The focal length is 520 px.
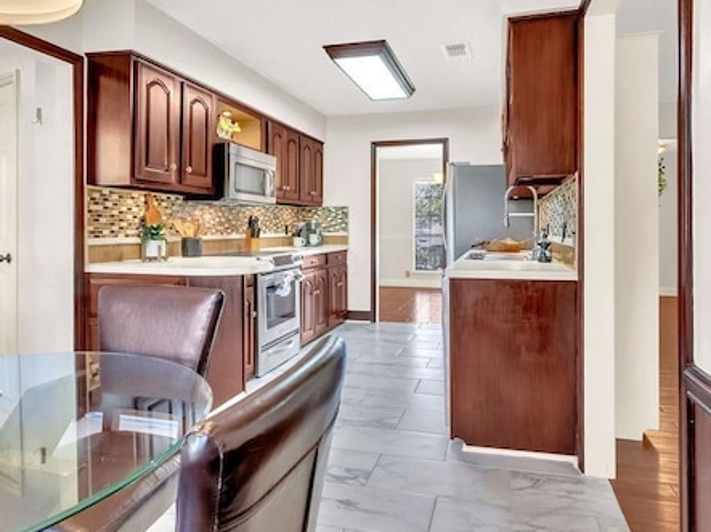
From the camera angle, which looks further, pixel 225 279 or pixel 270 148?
pixel 270 148

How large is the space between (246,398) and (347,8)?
3.17 m

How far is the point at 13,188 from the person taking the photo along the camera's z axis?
10.4 ft

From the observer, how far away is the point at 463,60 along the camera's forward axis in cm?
421

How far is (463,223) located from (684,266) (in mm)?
3980

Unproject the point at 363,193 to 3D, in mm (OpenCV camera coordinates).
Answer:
(92, -880, 6248)

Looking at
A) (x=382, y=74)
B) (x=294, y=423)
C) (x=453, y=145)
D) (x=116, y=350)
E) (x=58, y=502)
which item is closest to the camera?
(x=294, y=423)

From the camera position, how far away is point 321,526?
2.00 metres

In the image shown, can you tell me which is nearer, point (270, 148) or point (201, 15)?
point (201, 15)

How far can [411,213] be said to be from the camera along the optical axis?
998cm

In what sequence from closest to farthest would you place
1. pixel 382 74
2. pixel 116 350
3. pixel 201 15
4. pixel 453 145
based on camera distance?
pixel 116 350
pixel 201 15
pixel 382 74
pixel 453 145

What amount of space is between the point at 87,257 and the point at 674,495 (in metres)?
3.30

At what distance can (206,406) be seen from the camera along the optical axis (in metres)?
1.38

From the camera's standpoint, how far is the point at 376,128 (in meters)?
6.19

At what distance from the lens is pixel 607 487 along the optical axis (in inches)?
89.8

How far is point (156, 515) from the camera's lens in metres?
1.46

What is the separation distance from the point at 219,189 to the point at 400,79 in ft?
6.05

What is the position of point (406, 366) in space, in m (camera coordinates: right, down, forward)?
(0.41, 0.81, 4.32)

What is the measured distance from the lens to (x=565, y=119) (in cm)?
247

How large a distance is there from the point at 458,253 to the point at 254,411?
15.4ft

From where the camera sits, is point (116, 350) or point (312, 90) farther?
point (312, 90)

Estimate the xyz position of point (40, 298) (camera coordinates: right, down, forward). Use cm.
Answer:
(-192, 20, 318)

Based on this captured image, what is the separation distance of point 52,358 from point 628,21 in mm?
3971
